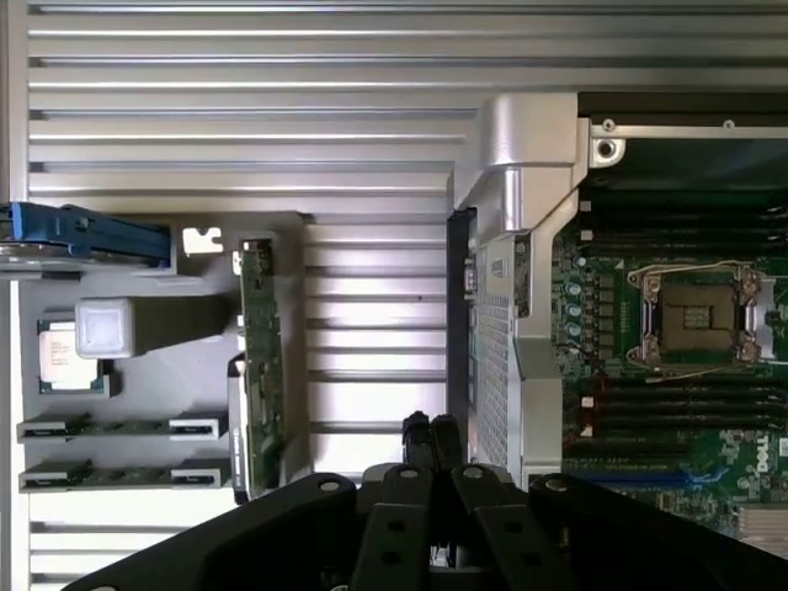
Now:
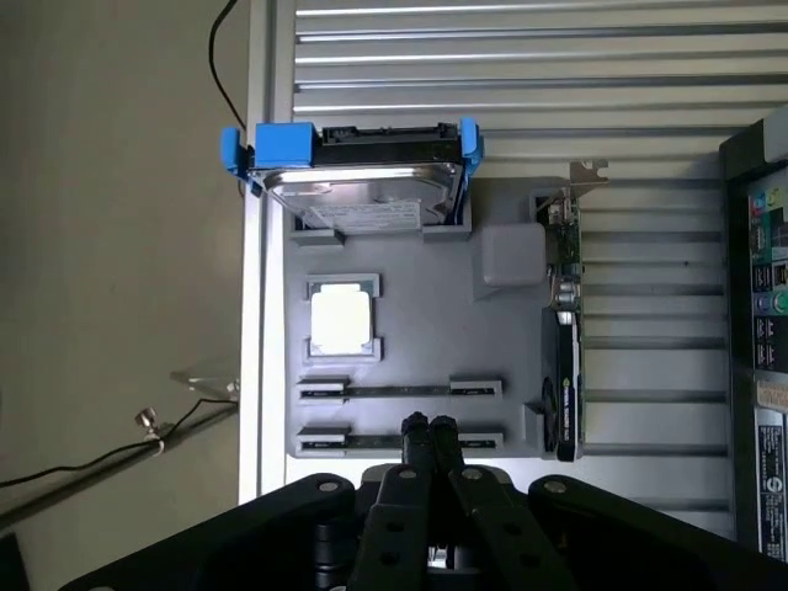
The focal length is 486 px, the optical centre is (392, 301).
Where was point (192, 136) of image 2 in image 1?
hidden
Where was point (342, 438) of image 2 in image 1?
[66, 476]
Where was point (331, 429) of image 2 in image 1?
[68, 464]
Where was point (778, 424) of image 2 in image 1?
hidden
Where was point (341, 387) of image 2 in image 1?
[64, 425]
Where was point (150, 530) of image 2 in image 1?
hidden
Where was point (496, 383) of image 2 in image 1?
[214, 421]
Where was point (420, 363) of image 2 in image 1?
[154, 399]
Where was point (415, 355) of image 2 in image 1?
[149, 390]
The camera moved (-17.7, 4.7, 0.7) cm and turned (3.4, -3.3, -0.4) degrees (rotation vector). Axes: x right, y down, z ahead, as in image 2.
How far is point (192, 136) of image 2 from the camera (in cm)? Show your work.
Same point in image 1: hidden, so can't triangulate
Estimated depth ~ 131.0 cm
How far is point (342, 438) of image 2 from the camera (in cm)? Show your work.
Same point in image 1: (66, 476)
Lens distortion: small
With the camera's turn undone = (66, 476) rotated by (-3.4, 3.3, 0.4) degrees = (97, 500)
Disparity in x = 97 - 342 = -245 px
Pixels from centre = 97 - 392 = -295 px
Depth = (focal length * move right - pixels from centre * move ahead) / disparity = (486 * (-17.7) - (-295) * 0.7) / (-245) = (-8602.2 - (-206.5)) / (-245) = -8395.7 / (-245) = 34.3 cm
